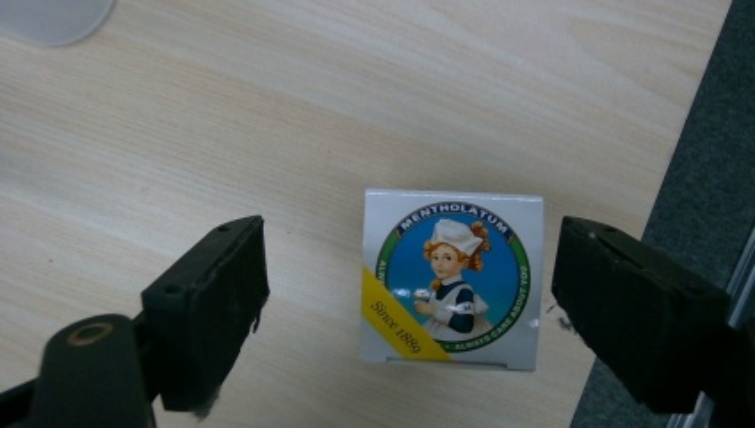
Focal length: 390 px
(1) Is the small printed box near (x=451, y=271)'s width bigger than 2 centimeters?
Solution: yes
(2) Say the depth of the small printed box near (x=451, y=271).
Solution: It's 9.6 centimeters away.
